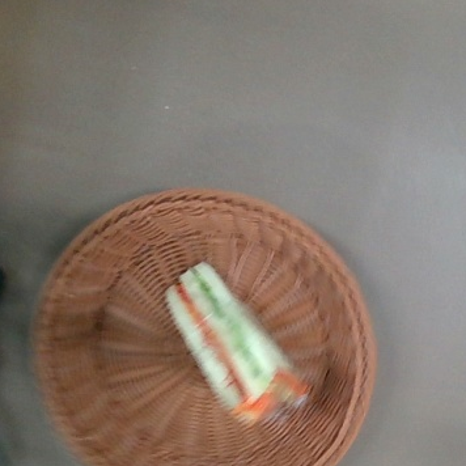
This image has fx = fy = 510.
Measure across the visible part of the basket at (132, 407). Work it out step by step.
True size ≈ 28.6 cm
Opposite edges: (35, 353), (375, 353)
Apparent size = 375 − 35 = 340 px
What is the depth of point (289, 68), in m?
0.436
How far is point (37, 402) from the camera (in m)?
0.498
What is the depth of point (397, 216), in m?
0.461
